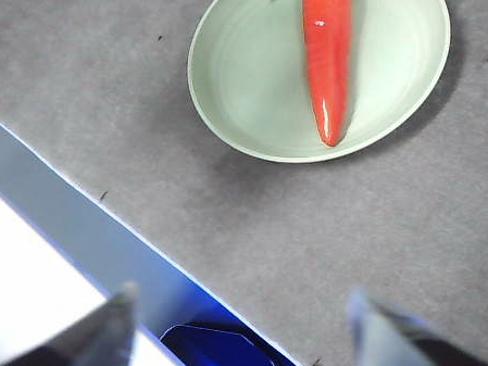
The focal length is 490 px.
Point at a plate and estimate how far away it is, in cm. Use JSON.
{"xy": [249, 88], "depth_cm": 40.1}
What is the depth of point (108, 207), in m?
0.399
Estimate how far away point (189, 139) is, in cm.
40.2
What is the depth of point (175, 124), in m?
0.411
